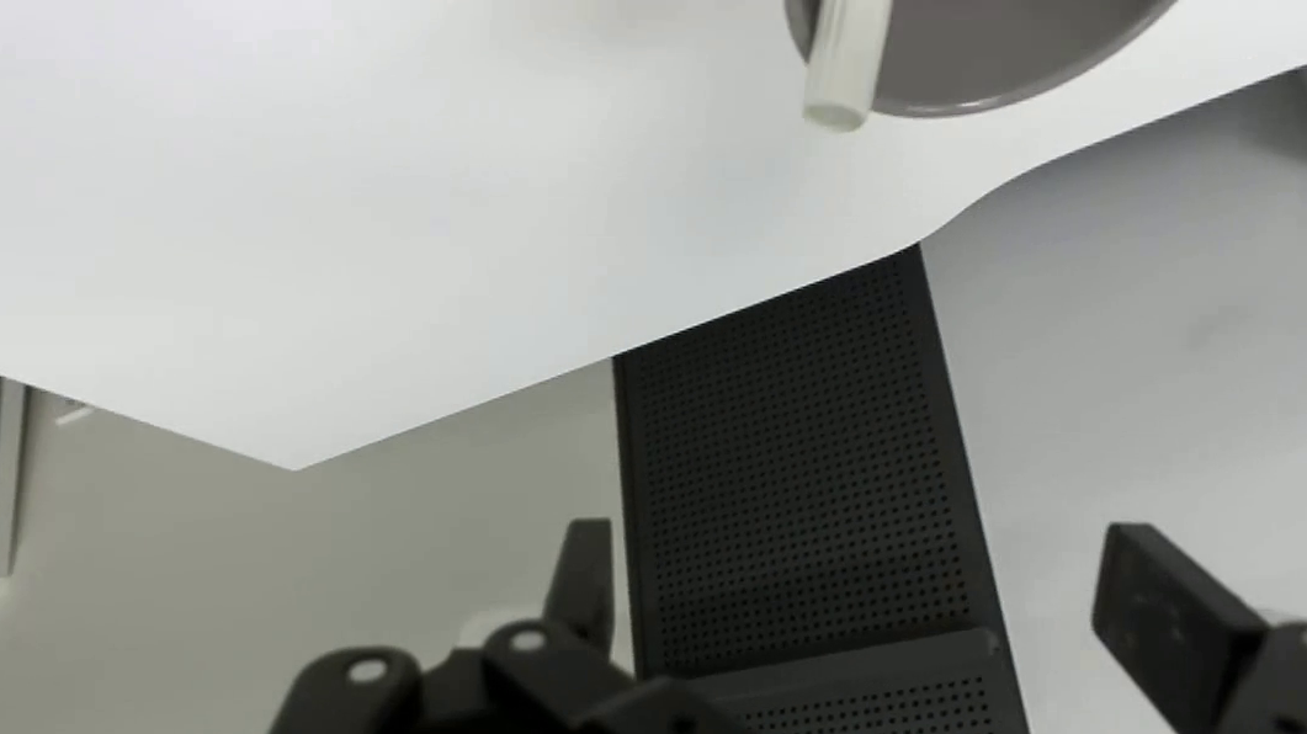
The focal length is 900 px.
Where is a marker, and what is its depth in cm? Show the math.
Pixel: (848, 62)
Edges: (808, 54), (880, 68)
Apparent size = √((880 - 808)² + (68 - 54)²) = 73 px
Physical size ≈ 1.4 cm
Depth = focal length · physical size / apparent size = 900 · 1.4 / 73 = 17.3 cm
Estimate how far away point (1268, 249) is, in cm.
71.6
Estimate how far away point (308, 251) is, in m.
0.446
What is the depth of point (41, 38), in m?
0.316
